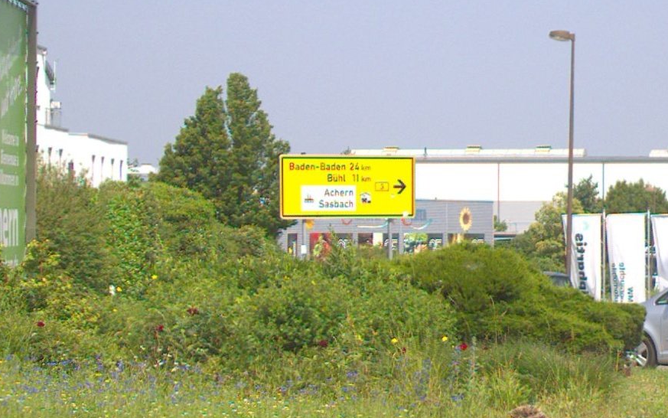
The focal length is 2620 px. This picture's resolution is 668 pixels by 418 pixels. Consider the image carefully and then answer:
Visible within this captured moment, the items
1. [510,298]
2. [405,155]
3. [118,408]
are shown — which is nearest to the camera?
[118,408]

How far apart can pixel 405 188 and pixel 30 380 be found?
32102 millimetres

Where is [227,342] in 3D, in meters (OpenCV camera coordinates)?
(-0.70, 0.87, 17.29)

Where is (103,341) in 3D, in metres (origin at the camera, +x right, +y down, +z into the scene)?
(-1.49, 0.85, 17.05)

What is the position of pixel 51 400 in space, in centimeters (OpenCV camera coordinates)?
(-153, 103, 1429)

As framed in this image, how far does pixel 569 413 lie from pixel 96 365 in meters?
2.94

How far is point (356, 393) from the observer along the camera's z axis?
1610cm

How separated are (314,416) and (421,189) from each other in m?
31.5

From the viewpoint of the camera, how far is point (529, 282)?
25.5 m

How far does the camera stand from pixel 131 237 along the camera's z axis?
67.0m

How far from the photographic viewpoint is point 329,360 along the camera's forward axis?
56.5 ft

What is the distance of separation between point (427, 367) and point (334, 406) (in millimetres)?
897

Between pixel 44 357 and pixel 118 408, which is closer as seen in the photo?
pixel 118 408

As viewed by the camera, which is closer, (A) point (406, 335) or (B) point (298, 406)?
(B) point (298, 406)

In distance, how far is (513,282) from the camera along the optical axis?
83.5 feet

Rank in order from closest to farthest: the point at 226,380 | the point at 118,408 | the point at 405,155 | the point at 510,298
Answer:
1. the point at 118,408
2. the point at 226,380
3. the point at 510,298
4. the point at 405,155

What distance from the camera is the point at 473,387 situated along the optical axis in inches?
693

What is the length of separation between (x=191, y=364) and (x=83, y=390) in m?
1.67

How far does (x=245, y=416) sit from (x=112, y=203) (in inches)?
1897

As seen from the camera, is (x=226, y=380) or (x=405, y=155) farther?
(x=405, y=155)

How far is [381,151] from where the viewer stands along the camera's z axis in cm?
4626

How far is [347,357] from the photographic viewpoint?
664 inches

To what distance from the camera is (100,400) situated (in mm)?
14478
